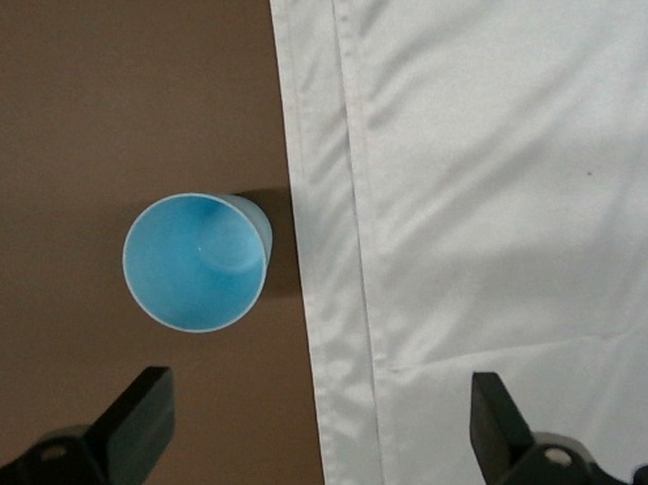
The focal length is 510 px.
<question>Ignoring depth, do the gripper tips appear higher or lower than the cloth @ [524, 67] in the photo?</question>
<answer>lower</answer>
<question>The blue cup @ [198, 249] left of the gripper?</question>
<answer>yes</answer>
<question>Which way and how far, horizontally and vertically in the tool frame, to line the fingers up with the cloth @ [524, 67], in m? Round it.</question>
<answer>0.12 m to the right, 0.14 m up</answer>
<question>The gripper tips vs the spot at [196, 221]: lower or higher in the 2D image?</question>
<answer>lower</answer>
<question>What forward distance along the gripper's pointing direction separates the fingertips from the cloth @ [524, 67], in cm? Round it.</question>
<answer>roughly 18 cm</answer>
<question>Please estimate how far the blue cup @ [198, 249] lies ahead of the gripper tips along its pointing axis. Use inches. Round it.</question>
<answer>roughly 7 in</answer>
